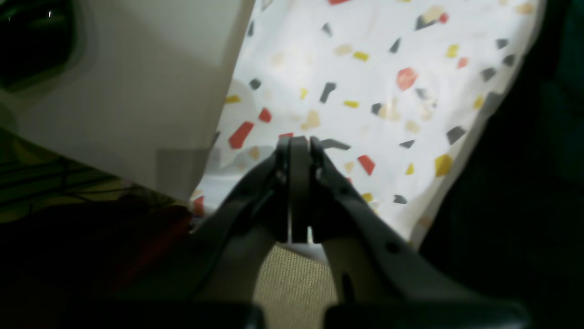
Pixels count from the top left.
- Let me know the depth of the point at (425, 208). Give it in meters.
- It's about 0.166 meters away.
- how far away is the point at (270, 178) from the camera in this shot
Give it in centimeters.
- About 9.5 centimeters.
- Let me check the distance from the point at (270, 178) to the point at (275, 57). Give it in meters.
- Roughly 0.097 meters.
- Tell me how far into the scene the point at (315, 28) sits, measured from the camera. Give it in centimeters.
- About 15.5 centimeters.
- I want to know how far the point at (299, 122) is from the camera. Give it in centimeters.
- Looks like 16.6 centimeters.
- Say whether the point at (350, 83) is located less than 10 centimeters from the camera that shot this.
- No.
